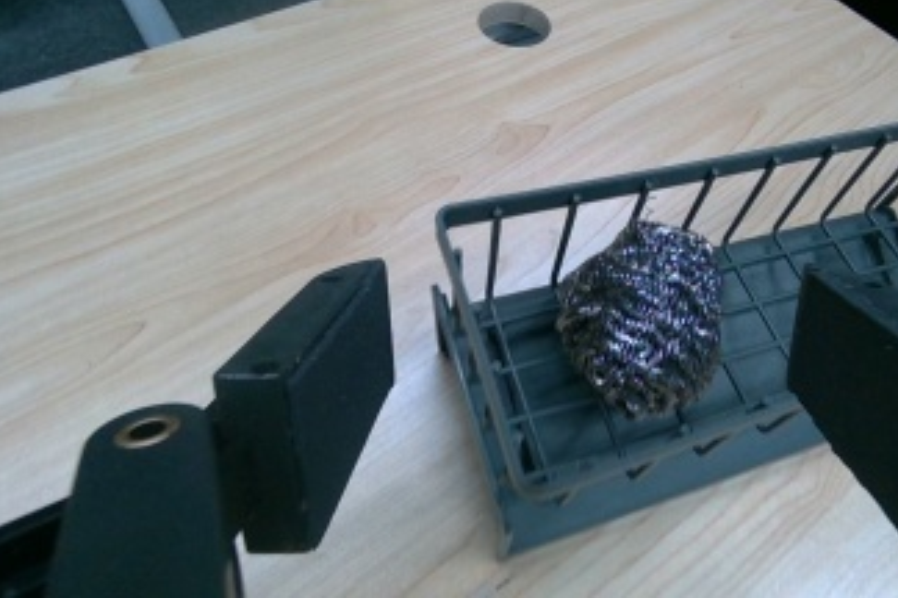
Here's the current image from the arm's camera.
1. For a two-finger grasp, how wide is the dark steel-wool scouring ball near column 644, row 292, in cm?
5.2 cm
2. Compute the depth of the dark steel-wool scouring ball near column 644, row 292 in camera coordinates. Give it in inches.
7.2 in
